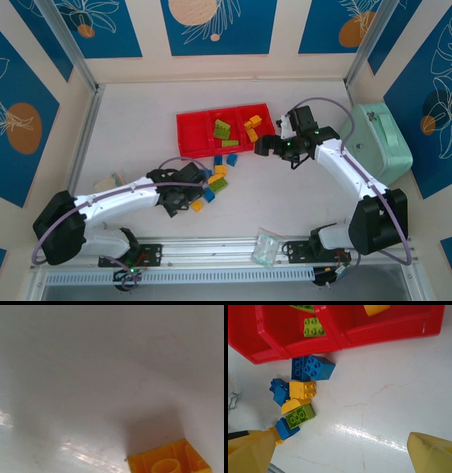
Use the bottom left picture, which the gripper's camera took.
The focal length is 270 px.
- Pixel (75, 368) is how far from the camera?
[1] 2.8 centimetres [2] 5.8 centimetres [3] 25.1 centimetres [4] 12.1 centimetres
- 4
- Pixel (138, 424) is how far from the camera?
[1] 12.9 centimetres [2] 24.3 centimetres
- 1
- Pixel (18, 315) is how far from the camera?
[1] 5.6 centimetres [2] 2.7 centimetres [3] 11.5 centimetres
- 3
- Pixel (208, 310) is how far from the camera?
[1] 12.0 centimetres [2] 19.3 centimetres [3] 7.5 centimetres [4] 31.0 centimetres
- 1
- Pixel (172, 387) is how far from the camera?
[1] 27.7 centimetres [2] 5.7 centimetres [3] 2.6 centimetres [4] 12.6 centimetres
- 4
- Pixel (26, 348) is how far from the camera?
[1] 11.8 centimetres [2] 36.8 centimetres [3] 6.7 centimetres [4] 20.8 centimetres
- 1
